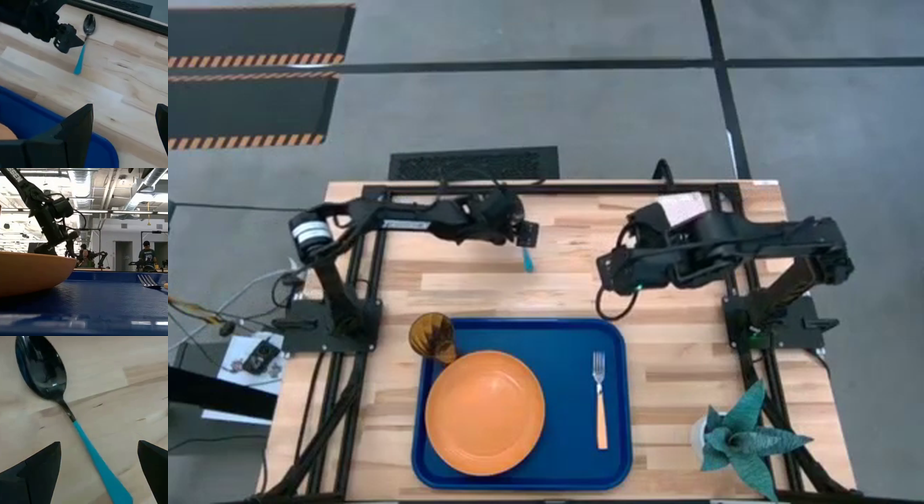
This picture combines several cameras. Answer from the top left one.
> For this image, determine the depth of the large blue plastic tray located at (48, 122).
43.7 centimetres
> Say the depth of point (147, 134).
36.5 centimetres
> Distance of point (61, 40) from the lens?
32.4 centimetres
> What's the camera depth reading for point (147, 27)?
45.0 centimetres
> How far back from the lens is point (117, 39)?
47.0 centimetres
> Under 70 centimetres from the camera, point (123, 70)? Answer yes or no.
Yes
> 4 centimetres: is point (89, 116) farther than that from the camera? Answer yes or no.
Yes
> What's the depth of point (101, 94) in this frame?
42.8 centimetres
